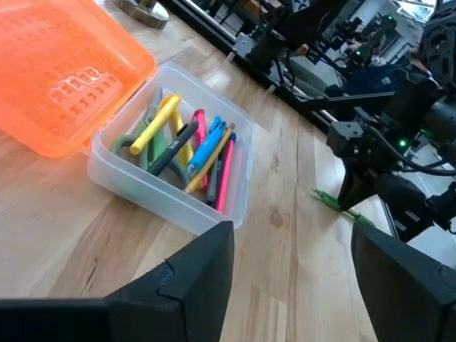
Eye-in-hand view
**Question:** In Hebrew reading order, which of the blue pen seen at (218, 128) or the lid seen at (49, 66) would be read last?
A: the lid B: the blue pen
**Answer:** A

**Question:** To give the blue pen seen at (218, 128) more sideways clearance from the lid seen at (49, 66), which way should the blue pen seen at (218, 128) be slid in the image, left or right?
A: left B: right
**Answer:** B

